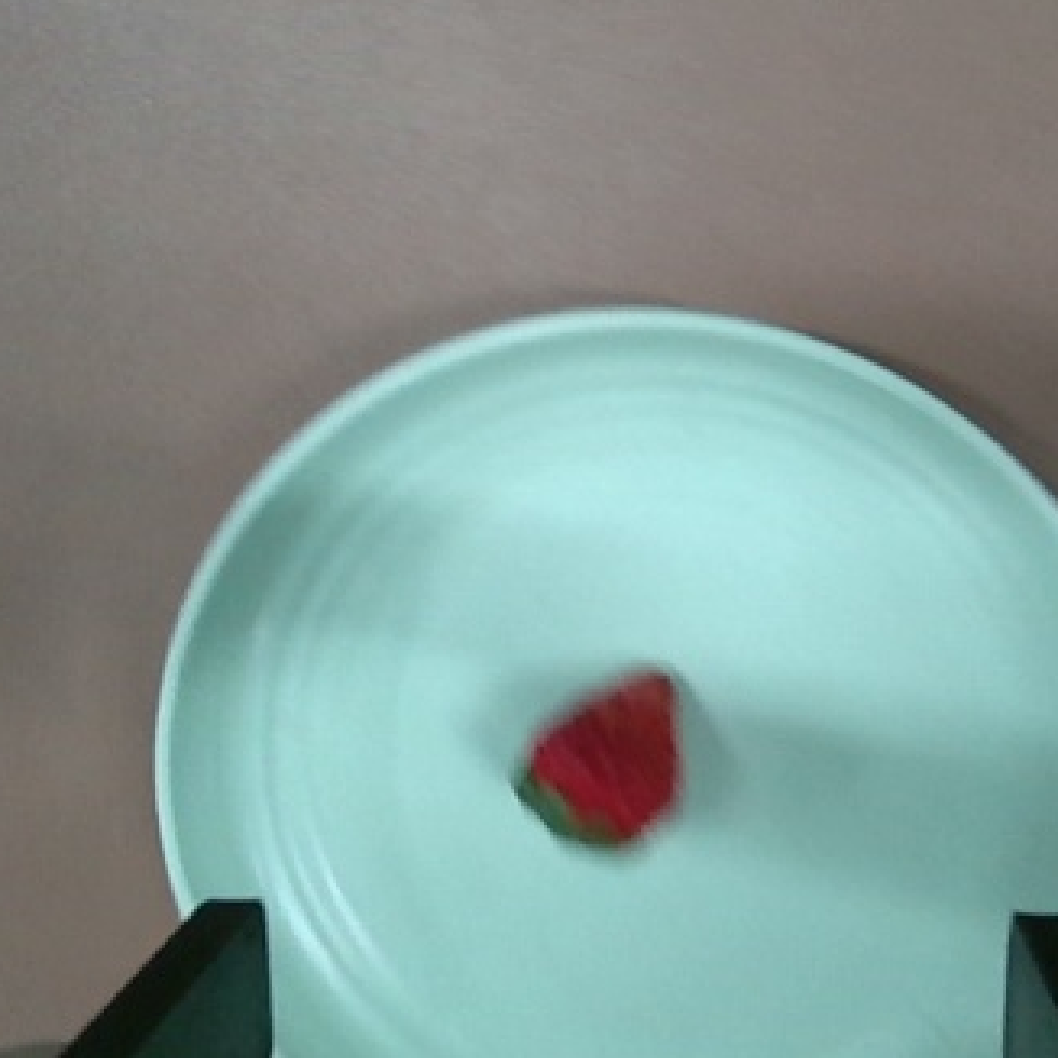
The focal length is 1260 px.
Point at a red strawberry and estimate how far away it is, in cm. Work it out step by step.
Position in the image: (596, 784)
Opposite edges: (550, 825), (675, 699)
Apparent span = √((675 - 550)² + (825 - 699)²) = 177 px
Real span ≈ 3.6 cm
Depth = focal length × real span / apparent span = 1260 × 3.6 / 177 = 25.6 cm
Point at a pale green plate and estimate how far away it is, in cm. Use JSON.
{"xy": [713, 1043], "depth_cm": 27.4}
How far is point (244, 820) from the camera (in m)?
0.263
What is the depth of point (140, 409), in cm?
26.3
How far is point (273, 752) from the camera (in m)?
0.263
